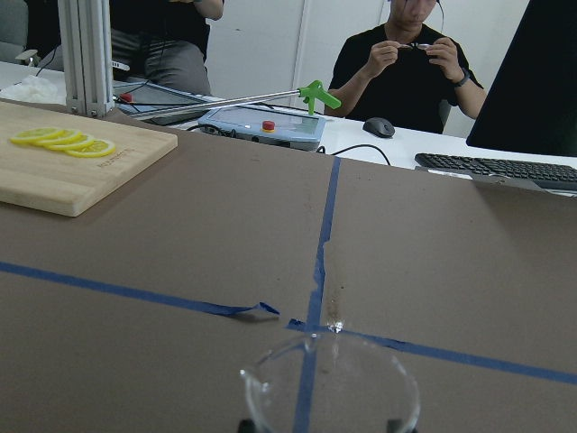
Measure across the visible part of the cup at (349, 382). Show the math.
Actual size ≈ 11.3 cm
Endpoints: (245, 382), (416, 382)
Size in the image = 416 - 245 = 171 px
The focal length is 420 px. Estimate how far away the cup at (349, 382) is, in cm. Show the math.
Depth = focal length × actual size / size in the image = 420 × 11.3 / 171 = 27.8 cm
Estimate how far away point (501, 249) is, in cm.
46.0
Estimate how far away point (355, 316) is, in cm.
32.9
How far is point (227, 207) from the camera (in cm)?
46.0
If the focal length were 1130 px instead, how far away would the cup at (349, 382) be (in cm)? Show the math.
Depth = focal length × actual size / size in the image = 1130 × 11.3 / 171 = 74.7 cm
